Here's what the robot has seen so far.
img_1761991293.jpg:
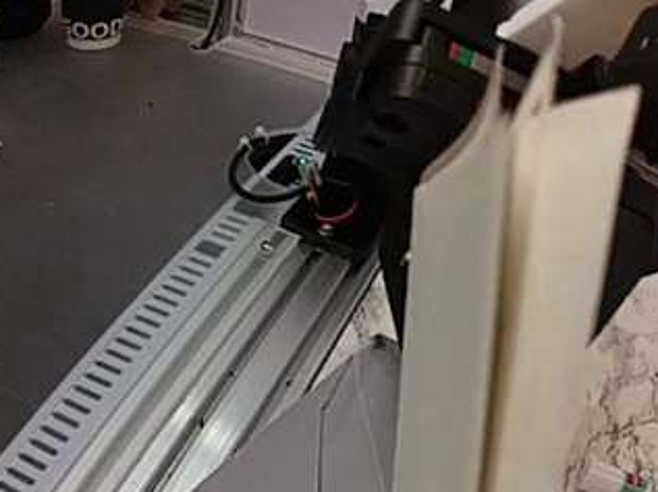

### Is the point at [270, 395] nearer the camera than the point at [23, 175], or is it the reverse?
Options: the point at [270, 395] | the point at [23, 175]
the point at [270, 395]

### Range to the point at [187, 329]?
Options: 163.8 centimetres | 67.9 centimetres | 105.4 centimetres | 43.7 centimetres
43.7 centimetres

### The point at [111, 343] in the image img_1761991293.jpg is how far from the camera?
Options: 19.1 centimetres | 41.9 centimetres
41.9 centimetres

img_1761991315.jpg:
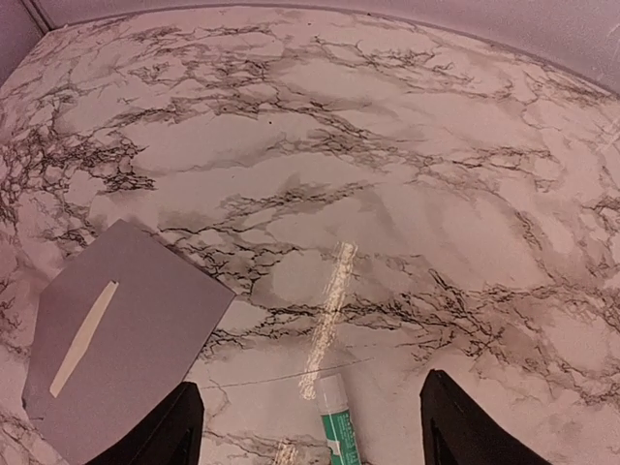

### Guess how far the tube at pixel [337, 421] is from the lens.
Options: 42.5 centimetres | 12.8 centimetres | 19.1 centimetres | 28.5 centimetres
19.1 centimetres

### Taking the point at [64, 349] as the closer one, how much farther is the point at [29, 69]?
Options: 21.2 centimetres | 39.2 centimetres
21.2 centimetres

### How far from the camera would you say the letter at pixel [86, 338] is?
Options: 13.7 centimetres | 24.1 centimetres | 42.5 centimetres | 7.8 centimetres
24.1 centimetres

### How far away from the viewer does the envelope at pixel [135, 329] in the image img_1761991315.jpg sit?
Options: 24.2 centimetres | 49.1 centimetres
24.2 centimetres

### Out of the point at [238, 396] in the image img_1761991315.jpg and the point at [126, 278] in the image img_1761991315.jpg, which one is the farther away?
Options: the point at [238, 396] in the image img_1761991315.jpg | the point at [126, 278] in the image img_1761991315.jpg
the point at [126, 278] in the image img_1761991315.jpg

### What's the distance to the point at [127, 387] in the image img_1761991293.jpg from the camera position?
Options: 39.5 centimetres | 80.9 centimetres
39.5 centimetres

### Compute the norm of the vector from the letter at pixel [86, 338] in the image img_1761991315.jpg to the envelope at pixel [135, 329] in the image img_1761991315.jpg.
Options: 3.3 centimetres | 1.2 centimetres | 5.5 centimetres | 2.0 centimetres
5.5 centimetres

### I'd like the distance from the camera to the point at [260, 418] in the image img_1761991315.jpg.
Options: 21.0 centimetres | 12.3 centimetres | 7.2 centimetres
21.0 centimetres

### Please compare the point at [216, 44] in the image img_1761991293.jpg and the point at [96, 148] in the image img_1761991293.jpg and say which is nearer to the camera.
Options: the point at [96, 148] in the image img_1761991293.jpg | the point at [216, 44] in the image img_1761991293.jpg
the point at [96, 148] in the image img_1761991293.jpg

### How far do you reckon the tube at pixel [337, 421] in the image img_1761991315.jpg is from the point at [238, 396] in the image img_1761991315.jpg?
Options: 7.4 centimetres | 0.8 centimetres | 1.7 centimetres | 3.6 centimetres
7.4 centimetres

